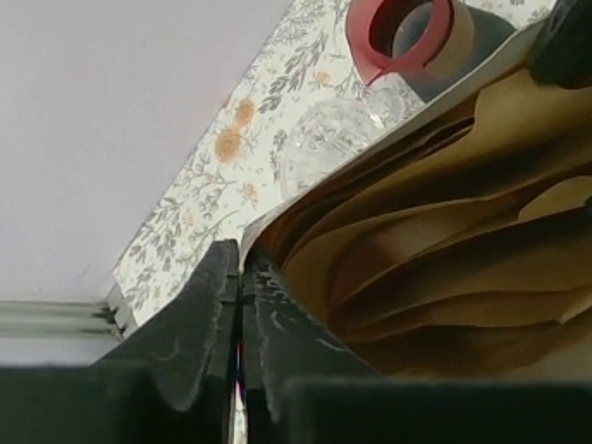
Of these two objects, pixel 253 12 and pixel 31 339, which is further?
pixel 31 339

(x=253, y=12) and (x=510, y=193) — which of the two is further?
(x=253, y=12)

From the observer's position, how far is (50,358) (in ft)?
2.57

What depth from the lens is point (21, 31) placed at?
55.5cm

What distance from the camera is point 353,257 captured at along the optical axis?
0.15 meters

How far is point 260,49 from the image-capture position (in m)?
0.72

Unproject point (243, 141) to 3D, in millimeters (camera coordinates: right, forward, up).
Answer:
(-57, 718, 87)

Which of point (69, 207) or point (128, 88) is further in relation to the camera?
point (69, 207)

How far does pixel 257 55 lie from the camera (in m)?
0.72

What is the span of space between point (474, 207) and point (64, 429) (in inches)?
4.86

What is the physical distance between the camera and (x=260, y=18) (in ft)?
2.27

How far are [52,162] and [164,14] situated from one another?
0.628 feet

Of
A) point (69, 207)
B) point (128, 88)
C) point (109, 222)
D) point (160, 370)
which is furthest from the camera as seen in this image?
point (109, 222)

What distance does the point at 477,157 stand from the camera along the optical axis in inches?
5.53

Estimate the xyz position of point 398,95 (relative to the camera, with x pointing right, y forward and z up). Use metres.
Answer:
(0.091, 0.598, 0.113)

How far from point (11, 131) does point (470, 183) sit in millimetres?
570

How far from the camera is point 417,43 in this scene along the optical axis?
1.470ft

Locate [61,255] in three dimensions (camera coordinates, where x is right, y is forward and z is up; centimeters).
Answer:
(-27.4, 77.1, -3.9)

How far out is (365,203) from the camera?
0.471 ft

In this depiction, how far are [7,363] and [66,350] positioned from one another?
8.3cm

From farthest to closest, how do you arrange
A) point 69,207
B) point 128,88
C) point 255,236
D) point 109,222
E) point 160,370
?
point 109,222 > point 69,207 > point 128,88 > point 255,236 > point 160,370

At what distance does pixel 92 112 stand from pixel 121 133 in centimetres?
4.7

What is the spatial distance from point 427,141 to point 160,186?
0.67 metres
